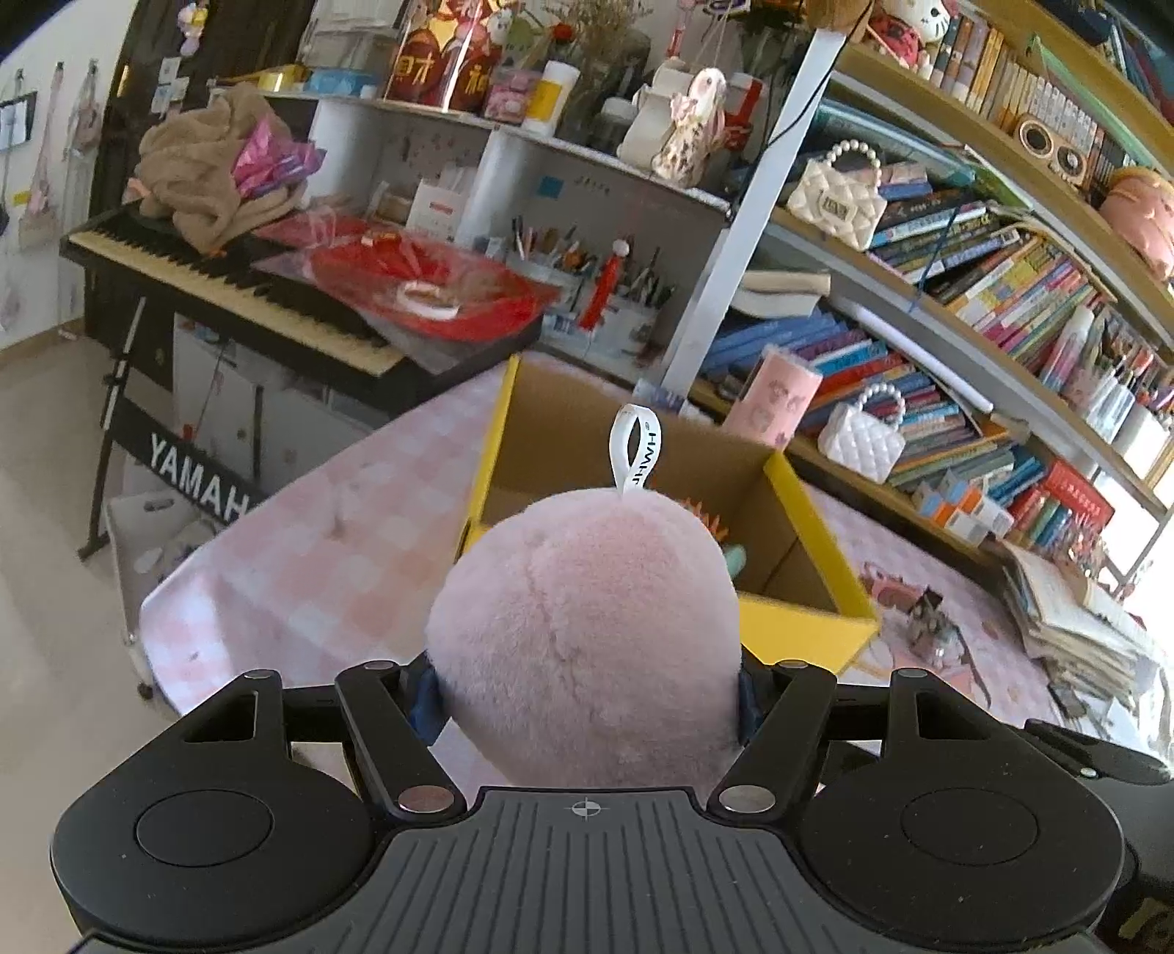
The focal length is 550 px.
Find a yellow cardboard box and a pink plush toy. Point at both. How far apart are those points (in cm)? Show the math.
Yellow cardboard box: at (560, 422), depth ≈ 44.0 cm
Pink plush toy: at (585, 647), depth ≈ 10.3 cm
Difference in the image plane ≈ 9.8 cm
Depth difference = 44.0 − 10.3 = 33.7 cm
Distance = √(difference in the image plane² + depth difference²) = √(9.8² + 33.7²) = 35.1 cm
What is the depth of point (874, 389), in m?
0.738
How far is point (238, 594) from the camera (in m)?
0.290
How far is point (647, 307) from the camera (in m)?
0.898
